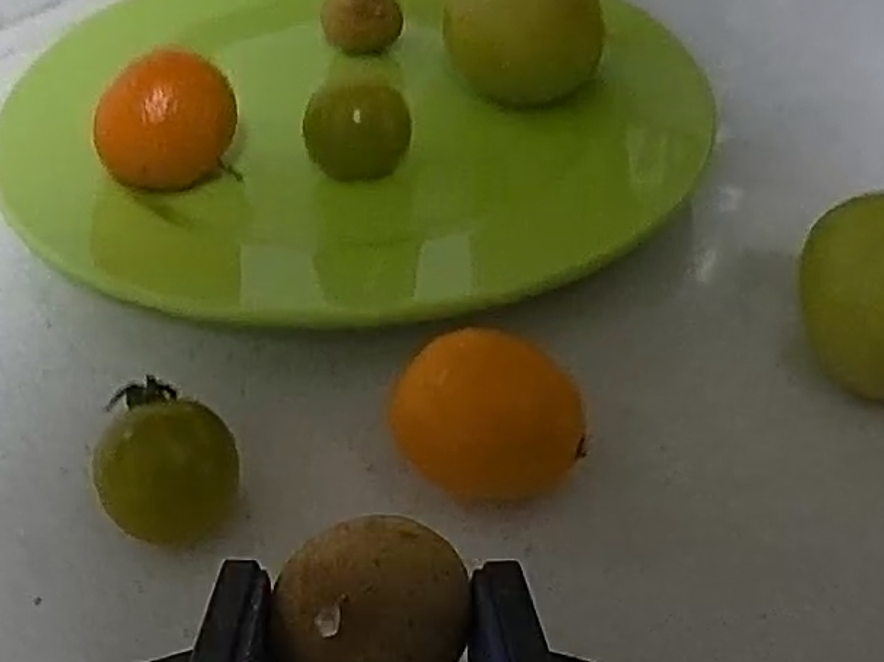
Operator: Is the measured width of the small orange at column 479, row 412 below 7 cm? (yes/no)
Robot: Yes
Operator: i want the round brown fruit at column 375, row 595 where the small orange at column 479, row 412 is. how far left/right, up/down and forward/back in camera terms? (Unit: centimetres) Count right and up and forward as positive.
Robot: (1.9, 2.0, 5.3)
